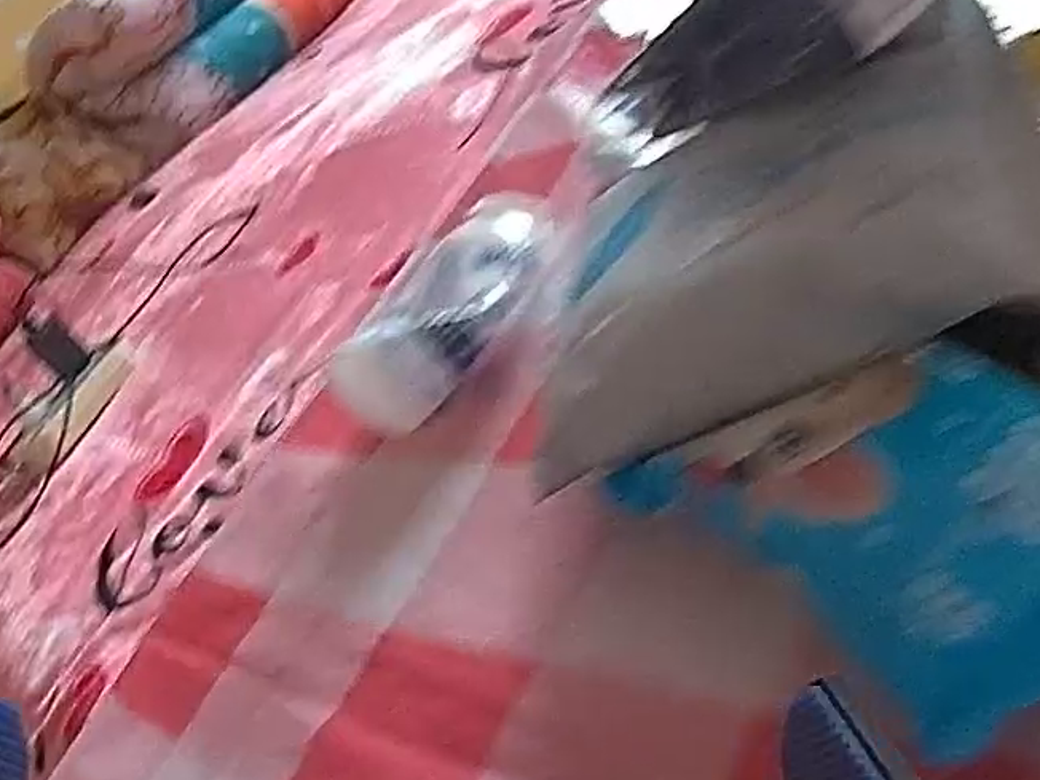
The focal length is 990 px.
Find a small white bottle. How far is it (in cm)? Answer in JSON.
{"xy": [423, 345], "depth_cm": 30.2}
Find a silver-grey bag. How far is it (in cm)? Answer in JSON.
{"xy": [822, 265], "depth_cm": 16.5}
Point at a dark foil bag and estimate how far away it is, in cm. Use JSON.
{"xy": [822, 10], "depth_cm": 15.8}
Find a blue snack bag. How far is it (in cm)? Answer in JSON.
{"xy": [965, 552], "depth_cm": 13.5}
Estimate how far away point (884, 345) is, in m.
0.163
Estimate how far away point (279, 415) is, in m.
0.673
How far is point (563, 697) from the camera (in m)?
0.204
